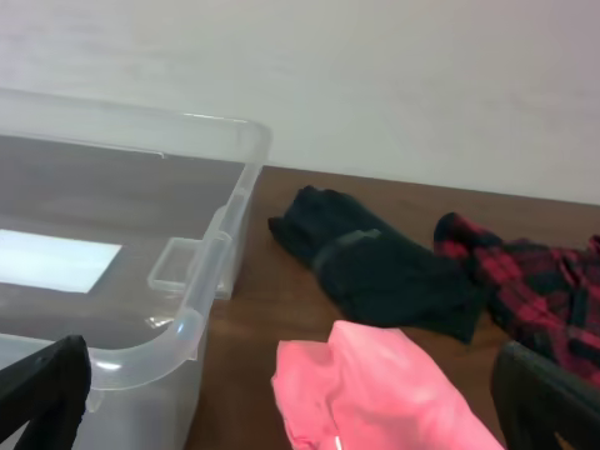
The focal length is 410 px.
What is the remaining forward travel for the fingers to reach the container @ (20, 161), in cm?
30.3 centimetres from the fingertips.
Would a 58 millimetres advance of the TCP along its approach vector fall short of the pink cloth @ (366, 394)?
Yes
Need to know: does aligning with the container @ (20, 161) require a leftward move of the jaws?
Yes
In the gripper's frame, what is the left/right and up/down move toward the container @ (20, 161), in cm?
To line the gripper up with the container @ (20, 161) in its own frame, it should move 26.2 centimetres to the left and 3.6 centimetres down.
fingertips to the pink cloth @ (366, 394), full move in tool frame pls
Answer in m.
The TCP reaches the pink cloth @ (366, 394) after a tool-frame translation of 0.046 metres to the right, 0.126 metres down and 0.109 metres forward.
